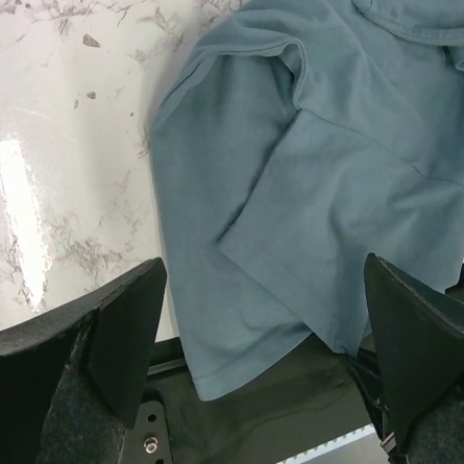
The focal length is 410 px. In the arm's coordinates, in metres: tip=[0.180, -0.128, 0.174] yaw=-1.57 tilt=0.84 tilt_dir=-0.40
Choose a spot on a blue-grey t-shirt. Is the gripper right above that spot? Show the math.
Blue-grey t-shirt: pixel (344, 153)
Going straight down, the gripper lands at: (176, 217)
Gap right in the image: about 0.137 m
Gap up in the image: about 0.046 m
Image right, in the arm's axes = (cos(yaw), sin(yaw)) = (cos(-1.57), sin(-1.57)) = (0.001, -1.000)
Image up, in the arm's axes = (-sin(yaw), cos(yaw)) = (1.000, 0.001)
Move = gap right * image right + gap up * image up = 0.137 * (0.001, -1.000) + 0.046 * (1.000, 0.001) = (0.046, -0.137) m
New position = tip + move = (0.180, -0.128) + (0.046, -0.137) = (0.226, -0.265) m
Length of the move = sqrt(0.046^2 + (-0.137)^2) = 0.145 m
Lined up (within 0.02 m)? 0.145 >= 0.02, so no
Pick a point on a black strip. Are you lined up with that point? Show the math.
Black strip: pixel (271, 404)
Going straight down, the gripper lands at: (176, 217)
Gap right in the image: about 0.077 m
Gap up in the image: about -0.170 m
Image right, in the arm's axes = (cos(yaw), sin(yaw)) = (cos(-1.57), sin(-1.57)) = (0.001, -1.000)
Image up, in the arm's axes = (-sin(yaw), cos(yaw)) = (1.000, 0.001)
Move = gap right * image right + gap up * image up = 0.077 * (0.001, -1.000) + (-0.170) * (1.000, 0.001) = (-0.170, -0.077) m
New position = tip + move = (0.180, -0.128) + (-0.170, -0.077) = (0.010, -0.205) m
Length of the move = sqrt((-0.170)^2 + (-0.077)^2) = 0.187 m
Lined up (within 0.02 m)? 0.187 >= 0.02, so no
